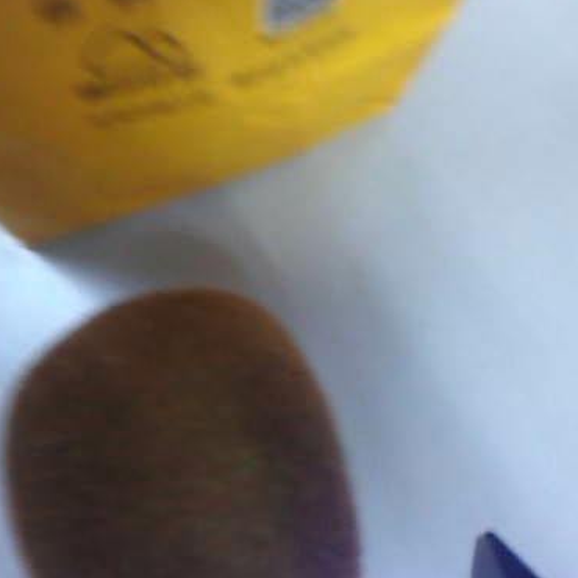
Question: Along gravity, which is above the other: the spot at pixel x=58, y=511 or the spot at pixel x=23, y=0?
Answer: The spot at pixel x=23, y=0

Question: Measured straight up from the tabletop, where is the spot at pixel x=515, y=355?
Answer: Approx. 0 millimetres

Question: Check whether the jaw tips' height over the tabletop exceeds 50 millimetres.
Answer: Yes

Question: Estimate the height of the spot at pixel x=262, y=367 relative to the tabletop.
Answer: Approx. 39 millimetres

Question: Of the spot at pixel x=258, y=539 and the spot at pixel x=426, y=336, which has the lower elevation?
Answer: The spot at pixel x=426, y=336

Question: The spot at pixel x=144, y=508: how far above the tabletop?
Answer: Approx. 47 millimetres

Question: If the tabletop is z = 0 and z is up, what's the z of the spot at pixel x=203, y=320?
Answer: Approx. 38 millimetres

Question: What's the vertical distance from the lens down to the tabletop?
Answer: Approx. 162 millimetres

